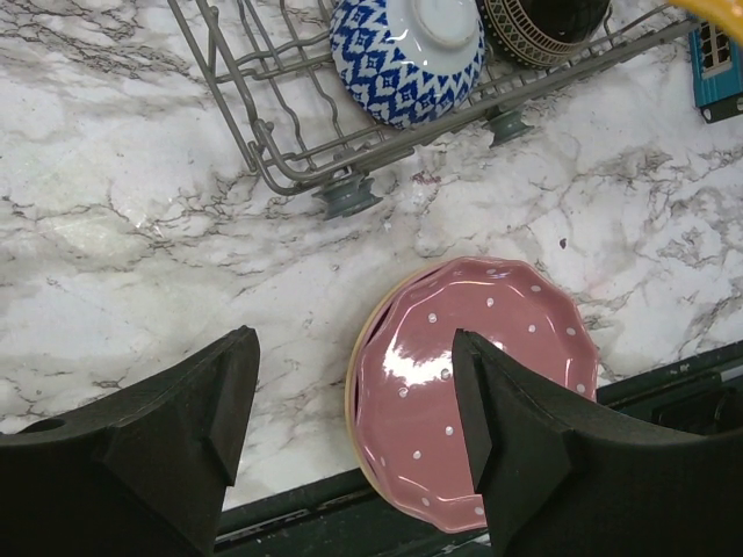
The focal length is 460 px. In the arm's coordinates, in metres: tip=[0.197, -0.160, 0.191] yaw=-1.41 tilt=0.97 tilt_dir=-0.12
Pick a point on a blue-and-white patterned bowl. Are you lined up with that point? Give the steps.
Blue-and-white patterned bowl: pixel (409, 57)
Where the gripper would land if lowered vertically: (271, 321)
Error right in the image ≈ 0.074 m
Error up in the image ≈ 0.168 m
Image right, in the arm's axes = (cos(yaw), sin(yaw)) = (cos(-1.41), sin(-1.41)) = (0.160, -0.987)
Image up, in the arm's axes = (-sin(yaw), cos(yaw)) = (0.987, 0.160)
Move = error right × image right + error up × image up = 0.074 × (0.160, -0.987) + 0.168 × (0.987, 0.160) = (0.178, -0.046) m
Target = tip + move = (0.197, -0.160) + (0.178, -0.046) = (0.375, -0.206) m
Distance to move = √(0.178² + (-0.046)²) = 0.184 m
Lined up (within 0.02 m)? 0.184 ≥ 0.02, so no
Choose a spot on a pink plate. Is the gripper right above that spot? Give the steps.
Pink plate: pixel (406, 432)
Where the gripper would land if lowered vertically: (271, 321)
Error right in the image ≈ 0.091 m
Error up in the image ≈ -0.079 m
Image right, in the arm's axes = (cos(yaw), sin(yaw)) = (cos(-1.41), sin(-1.41)) = (0.160, -0.987)
Image up, in the arm's axes = (-sin(yaw), cos(yaw)) = (0.987, 0.160)
Move = error right × image right + error up × image up = 0.091 × (0.160, -0.987) + (-0.079) × (0.987, 0.160) = (-0.063, -0.102) m
Target = tip + move = (0.197, -0.160) + (-0.063, -0.102) = (0.134, -0.262) m
Distance to move = √((-0.063)² + (-0.102)²) = 0.120 m
Lined up (within 0.02 m)? 0.120 ≥ 0.02, so no
